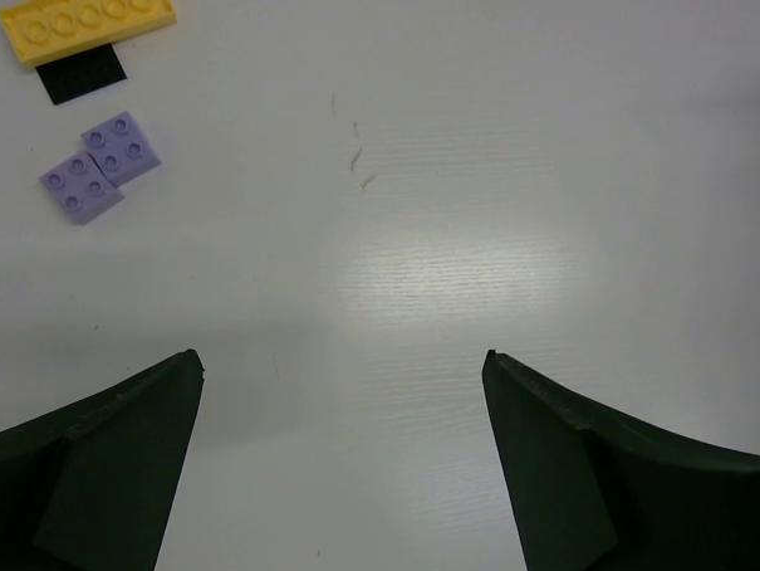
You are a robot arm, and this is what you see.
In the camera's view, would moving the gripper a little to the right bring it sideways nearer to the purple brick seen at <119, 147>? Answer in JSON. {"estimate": "no"}
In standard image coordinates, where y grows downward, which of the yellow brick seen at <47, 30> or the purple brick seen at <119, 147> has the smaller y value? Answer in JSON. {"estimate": "the yellow brick"}
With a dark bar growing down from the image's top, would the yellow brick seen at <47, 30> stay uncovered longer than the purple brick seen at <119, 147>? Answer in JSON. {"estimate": "no"}
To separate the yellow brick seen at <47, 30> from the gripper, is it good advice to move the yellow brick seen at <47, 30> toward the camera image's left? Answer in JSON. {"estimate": "yes"}
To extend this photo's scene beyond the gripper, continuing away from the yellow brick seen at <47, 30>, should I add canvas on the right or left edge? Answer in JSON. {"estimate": "right"}
